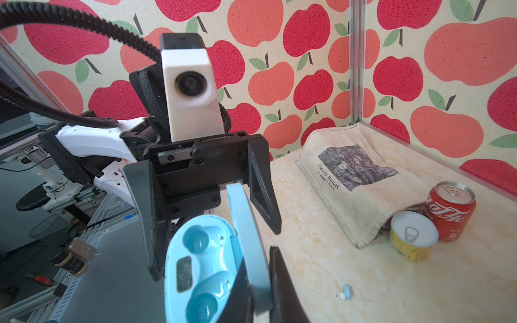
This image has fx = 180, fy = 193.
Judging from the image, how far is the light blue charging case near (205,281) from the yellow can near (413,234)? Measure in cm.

~44.2 centimetres.

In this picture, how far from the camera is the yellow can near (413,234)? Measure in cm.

~36.1 centimetres.

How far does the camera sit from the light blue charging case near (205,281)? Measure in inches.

~3.3 inches.

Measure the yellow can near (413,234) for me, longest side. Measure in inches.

~3.7 inches.

